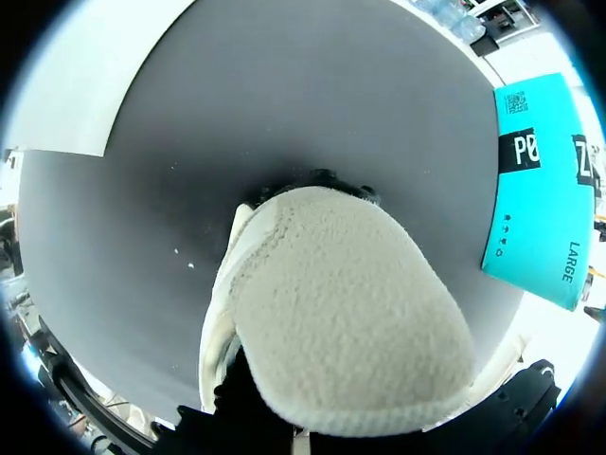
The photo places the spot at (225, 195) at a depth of 0.122 m.
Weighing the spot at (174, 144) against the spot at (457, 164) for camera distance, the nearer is the spot at (174, 144).
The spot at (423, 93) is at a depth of 0.133 m.
